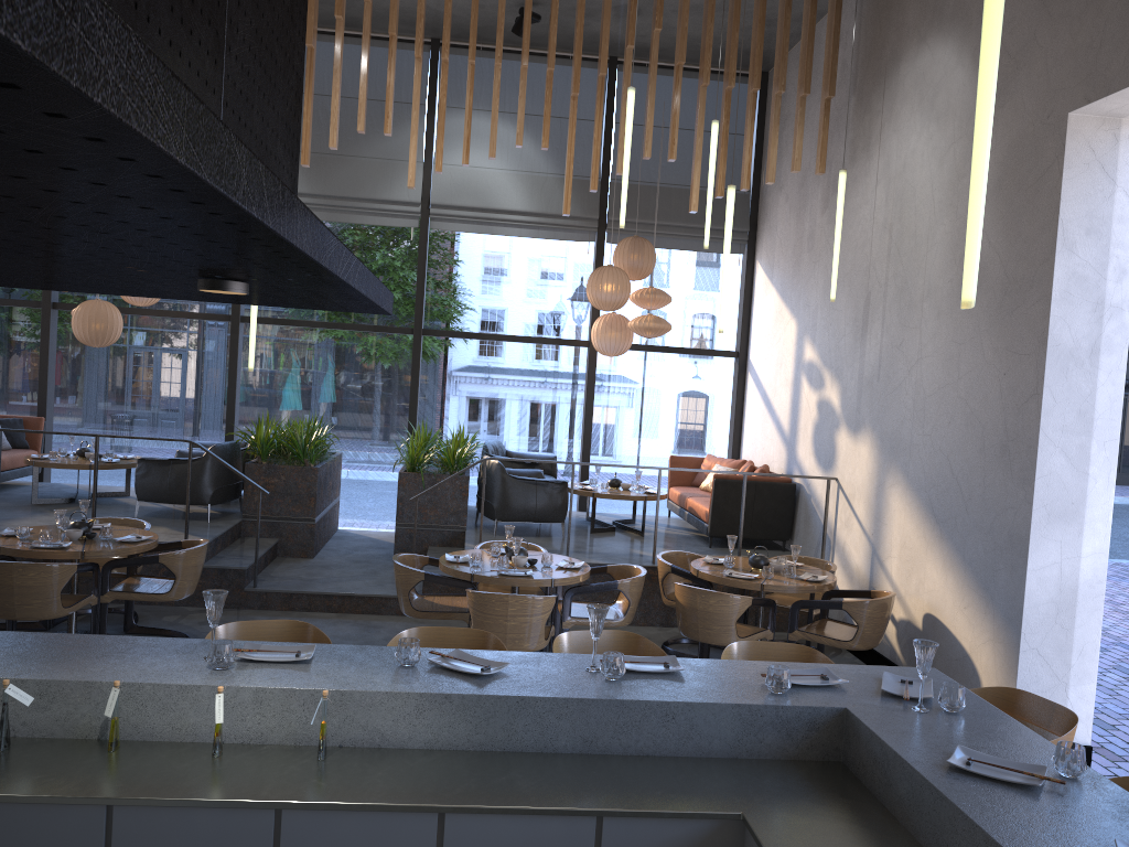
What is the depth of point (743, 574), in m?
7.111
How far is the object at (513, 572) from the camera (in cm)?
668.1
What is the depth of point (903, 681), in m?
3.406
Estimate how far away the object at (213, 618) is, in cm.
326.4
